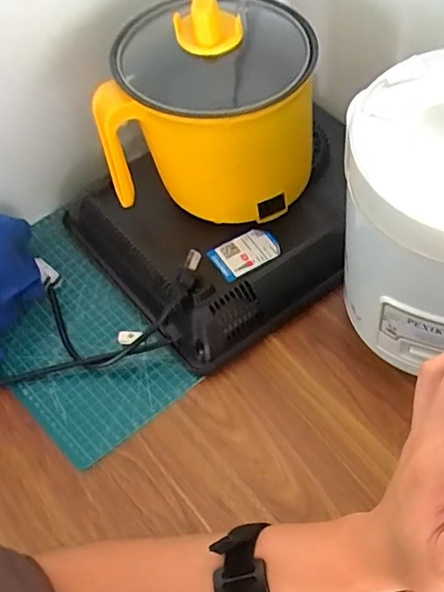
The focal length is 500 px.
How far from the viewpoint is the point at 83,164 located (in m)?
0.854

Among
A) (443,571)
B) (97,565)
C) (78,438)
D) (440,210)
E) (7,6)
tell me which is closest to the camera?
(443,571)

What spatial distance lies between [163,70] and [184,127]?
152 mm

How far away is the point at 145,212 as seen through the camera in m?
0.625

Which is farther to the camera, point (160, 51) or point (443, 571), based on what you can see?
point (160, 51)

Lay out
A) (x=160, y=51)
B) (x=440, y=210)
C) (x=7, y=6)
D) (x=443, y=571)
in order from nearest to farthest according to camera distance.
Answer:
(x=443, y=571), (x=440, y=210), (x=160, y=51), (x=7, y=6)

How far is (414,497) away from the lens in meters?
0.234

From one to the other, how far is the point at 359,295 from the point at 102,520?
1.014ft

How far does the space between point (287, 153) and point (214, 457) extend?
0.929ft

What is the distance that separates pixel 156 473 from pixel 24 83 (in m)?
0.534

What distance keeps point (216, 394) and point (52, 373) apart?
0.551 feet

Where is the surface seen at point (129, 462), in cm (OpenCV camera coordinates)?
(-8.3, 16.1, 47.8)

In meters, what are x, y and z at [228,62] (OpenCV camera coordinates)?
(0.020, -0.221, 0.610)

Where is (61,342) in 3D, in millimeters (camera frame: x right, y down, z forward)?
(-159, 62, 586)

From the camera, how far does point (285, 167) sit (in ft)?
1.678

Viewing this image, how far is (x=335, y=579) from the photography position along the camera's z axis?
268 mm

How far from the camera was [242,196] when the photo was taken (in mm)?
529

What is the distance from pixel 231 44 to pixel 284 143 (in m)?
0.084

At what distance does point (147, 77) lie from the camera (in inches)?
24.49

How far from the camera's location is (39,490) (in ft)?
1.576

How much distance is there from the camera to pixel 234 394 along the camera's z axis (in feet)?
1.641

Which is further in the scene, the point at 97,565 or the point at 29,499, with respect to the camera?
the point at 29,499

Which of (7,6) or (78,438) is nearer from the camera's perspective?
(78,438)
